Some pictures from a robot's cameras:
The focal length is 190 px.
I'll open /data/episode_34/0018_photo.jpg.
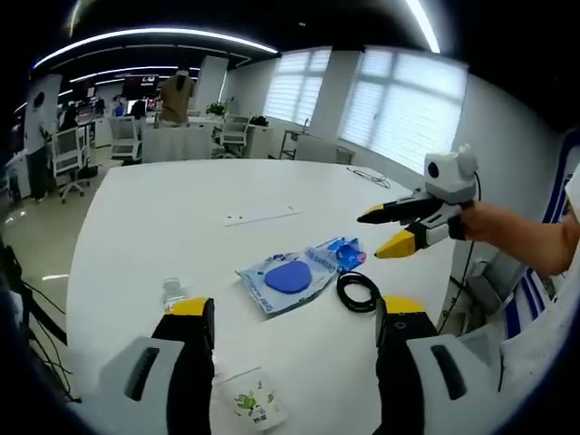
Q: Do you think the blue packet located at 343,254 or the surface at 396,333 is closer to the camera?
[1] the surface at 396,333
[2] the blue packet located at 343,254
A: 1
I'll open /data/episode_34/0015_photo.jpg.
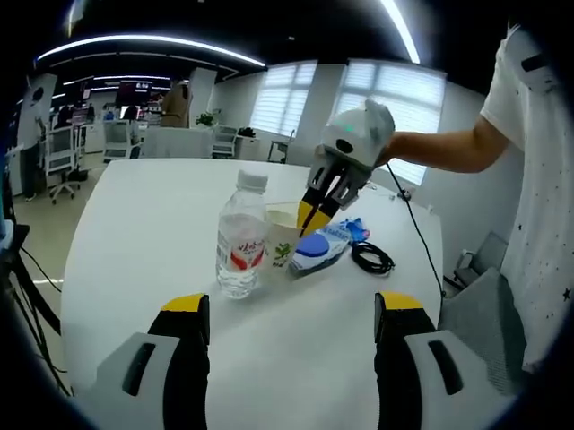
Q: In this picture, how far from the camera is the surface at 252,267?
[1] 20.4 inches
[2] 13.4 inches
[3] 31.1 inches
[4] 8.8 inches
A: 4
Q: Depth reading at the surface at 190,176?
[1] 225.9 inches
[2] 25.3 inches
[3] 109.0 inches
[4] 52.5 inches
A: 2
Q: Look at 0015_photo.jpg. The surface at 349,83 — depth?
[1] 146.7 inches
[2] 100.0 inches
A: 2
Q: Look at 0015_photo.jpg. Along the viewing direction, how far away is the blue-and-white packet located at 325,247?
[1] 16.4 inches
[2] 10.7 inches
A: 1
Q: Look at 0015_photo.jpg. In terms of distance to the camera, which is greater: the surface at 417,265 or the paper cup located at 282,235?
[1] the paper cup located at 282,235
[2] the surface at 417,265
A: 2
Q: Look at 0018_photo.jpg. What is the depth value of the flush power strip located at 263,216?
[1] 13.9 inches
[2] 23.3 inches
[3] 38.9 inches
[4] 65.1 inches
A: 2
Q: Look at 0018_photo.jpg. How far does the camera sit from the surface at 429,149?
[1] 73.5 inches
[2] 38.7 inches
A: 1
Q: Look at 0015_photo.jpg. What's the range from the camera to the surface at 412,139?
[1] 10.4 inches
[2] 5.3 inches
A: 1
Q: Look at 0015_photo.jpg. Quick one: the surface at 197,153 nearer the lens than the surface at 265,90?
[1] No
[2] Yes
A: 2
